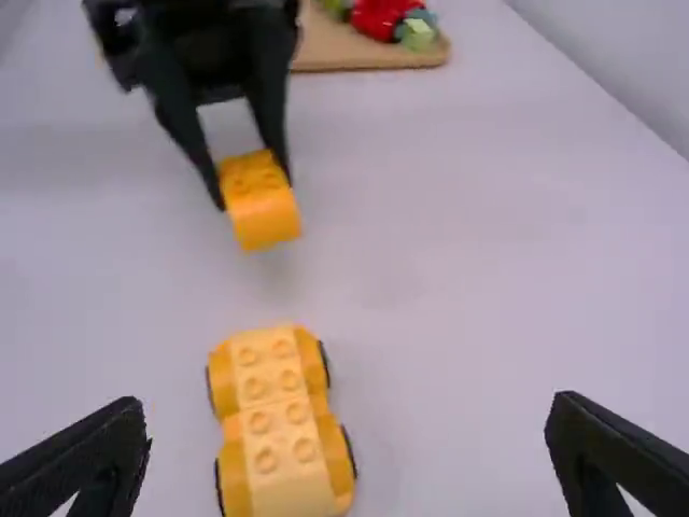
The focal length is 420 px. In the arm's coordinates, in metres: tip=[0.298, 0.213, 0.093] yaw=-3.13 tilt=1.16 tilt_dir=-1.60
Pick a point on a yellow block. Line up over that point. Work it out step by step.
Yellow block: at (256, 193)
Spot straight below the gripper: (329, 508)
Gap right in the image ≈ -0.041 m
Gap up in the image ≈ 0.124 m
Image right, in the arm's axes = (cos(yaw), sin(yaw)) = (cos(-3.13), sin(-3.13)) = (-1.000, -0.012)
Image up, in the arm's axes = (-sin(yaw), cos(yaw)) = (0.012, -1.000)
Move = gap right × image right + gap up × image up = -0.041 × (-1.000, -0.012) + 0.124 × (0.012, -1.000) = (0.042, -0.124) m
Goal = tip + move = (0.298, 0.213) + (0.042, -0.124) = (0.340, 0.089) m
Length of the move = √(0.042² + (-0.124)²) = 0.131 m
Lined up to begin with (within 0.02 m)? 0.131 ≥ 0.02, so no
